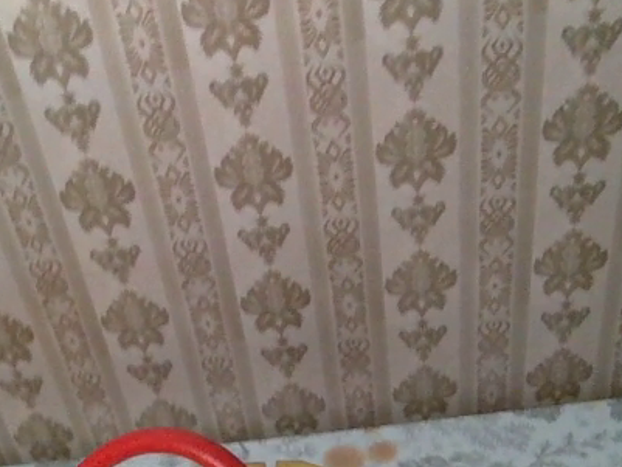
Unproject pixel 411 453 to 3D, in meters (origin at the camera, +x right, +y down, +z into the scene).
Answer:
(0.100, 0.221, 0.605)

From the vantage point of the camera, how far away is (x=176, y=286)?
22.58 inches

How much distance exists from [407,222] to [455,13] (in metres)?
0.179

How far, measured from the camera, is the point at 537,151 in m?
0.539

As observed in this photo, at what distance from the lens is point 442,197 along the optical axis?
55.3cm

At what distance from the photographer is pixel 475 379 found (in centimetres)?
64.7

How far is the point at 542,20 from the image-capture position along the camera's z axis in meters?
0.493

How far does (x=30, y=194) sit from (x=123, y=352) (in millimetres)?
185

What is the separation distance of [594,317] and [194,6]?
1.568 feet

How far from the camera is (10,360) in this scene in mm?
599

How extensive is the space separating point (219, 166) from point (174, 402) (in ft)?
0.891

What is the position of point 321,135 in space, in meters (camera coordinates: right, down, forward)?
(0.008, -0.082, 0.520)

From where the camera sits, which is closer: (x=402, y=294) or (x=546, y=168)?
(x=546, y=168)

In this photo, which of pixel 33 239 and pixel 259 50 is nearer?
pixel 259 50

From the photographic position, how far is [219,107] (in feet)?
1.653

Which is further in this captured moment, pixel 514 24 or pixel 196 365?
pixel 196 365

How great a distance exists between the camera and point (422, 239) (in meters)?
0.571
